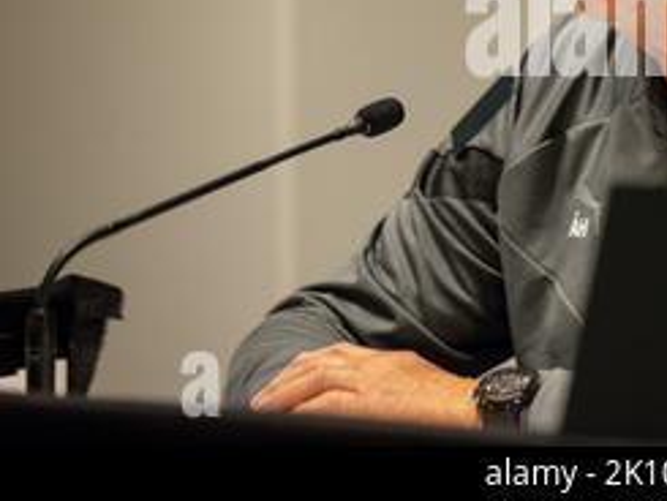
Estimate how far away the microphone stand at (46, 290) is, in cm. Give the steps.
Endpoints: (26, 390), (399, 100)
True size ≈ 33.9 cm
Apparent size = √((399 - 26)² + (390 - 100)²) = 472 px
Focal length ≈ 5410 px
Distance from the camera = focal length × true size / apparent size = 5410 × 33.9 / 472 = 388.6 cm
